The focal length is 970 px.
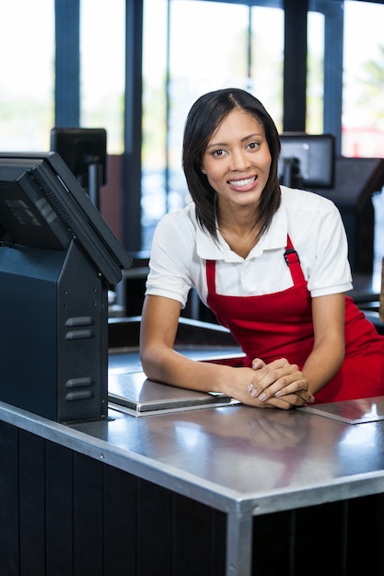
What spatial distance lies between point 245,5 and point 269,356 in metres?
6.77

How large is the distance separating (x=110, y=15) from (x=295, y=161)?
3066mm

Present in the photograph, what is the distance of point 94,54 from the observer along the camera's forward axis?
313 inches

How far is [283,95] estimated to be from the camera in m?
8.98

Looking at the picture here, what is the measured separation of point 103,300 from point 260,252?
492 millimetres

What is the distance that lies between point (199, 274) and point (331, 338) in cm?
35

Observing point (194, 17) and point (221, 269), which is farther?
point (194, 17)

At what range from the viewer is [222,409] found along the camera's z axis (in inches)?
74.2

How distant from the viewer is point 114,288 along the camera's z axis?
543cm

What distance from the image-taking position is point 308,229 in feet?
7.07

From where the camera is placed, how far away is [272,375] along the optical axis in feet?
6.15

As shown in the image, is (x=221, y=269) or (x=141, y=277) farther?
(x=141, y=277)

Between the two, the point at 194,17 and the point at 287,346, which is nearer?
the point at 287,346

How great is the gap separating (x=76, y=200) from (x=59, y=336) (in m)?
0.25

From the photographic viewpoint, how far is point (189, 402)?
6.30 ft

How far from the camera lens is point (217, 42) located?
8461mm

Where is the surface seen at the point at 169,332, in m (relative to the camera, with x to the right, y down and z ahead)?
(-0.05, 0.10, 2.22)

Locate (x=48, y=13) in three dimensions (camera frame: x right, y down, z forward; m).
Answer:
(-1.13, -2.17, 7.66)

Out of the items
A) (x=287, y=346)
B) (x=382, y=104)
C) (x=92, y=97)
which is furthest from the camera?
(x=382, y=104)

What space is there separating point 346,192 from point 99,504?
4918mm

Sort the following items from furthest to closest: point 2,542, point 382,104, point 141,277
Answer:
point 382,104, point 141,277, point 2,542

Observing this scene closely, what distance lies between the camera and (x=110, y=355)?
117 inches

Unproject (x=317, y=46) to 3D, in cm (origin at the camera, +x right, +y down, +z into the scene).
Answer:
(117, -225, 904)
